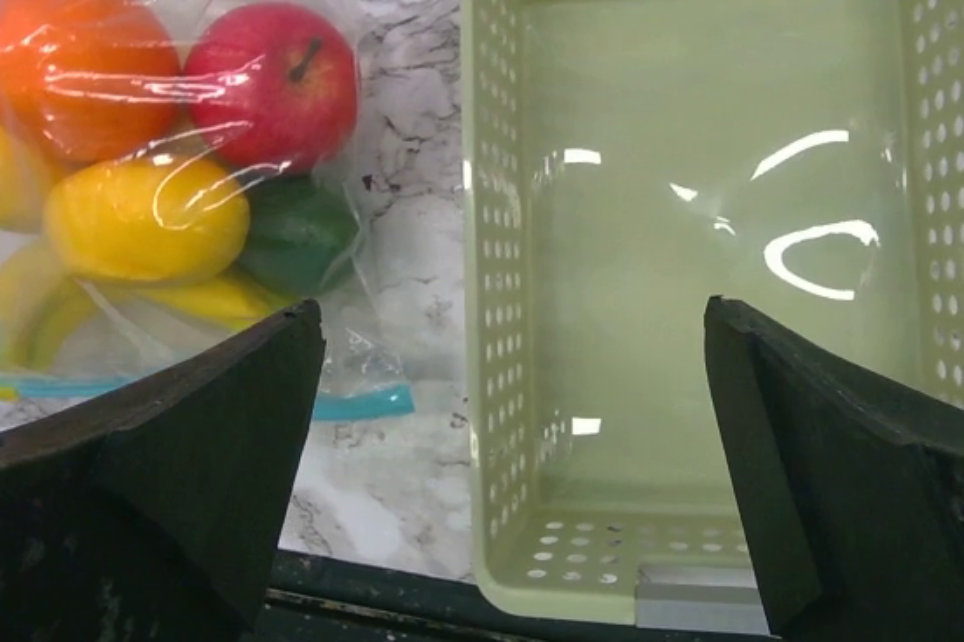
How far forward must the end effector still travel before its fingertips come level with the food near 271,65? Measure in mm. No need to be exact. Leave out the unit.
155

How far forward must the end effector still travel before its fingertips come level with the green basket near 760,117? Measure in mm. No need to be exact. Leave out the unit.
183

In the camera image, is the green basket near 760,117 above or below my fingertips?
above

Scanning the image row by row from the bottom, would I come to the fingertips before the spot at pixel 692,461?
no

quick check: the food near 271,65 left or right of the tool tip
left

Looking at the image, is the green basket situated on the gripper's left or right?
right

